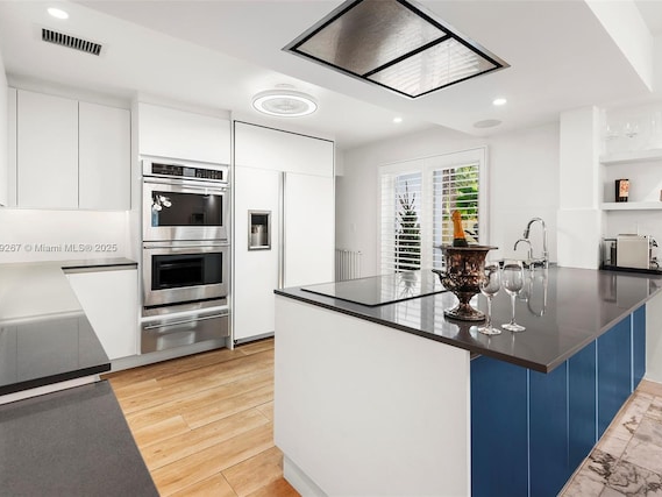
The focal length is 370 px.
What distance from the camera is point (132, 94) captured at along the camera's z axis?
127 inches

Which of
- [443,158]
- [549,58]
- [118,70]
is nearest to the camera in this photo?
[549,58]

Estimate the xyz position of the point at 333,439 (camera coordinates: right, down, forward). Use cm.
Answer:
(1, 80, 155)

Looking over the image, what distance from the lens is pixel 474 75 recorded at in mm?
2170

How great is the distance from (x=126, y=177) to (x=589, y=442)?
3.87 m

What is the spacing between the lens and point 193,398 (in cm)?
271

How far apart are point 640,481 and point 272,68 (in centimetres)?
292

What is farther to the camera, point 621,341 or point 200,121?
point 200,121

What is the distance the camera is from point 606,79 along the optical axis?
2.29m

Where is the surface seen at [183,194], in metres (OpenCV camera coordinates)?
(-1.33, -0.48, 3.39)

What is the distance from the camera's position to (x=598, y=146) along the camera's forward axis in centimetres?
284

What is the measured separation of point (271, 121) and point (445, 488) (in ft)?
11.7

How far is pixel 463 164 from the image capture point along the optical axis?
12.9 feet

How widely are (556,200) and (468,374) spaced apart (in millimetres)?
2814

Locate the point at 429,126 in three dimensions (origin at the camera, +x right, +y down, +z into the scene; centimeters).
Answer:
(112, -138, 415)

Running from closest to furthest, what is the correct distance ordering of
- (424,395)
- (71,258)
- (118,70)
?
(424,395) < (118,70) < (71,258)

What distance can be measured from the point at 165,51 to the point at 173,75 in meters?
0.36

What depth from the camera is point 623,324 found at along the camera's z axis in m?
2.27

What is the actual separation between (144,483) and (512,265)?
4.00 feet

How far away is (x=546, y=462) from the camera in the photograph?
4.73 feet

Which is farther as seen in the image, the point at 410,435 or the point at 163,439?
the point at 163,439

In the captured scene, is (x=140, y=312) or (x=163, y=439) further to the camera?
(x=140, y=312)

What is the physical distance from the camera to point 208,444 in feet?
7.06
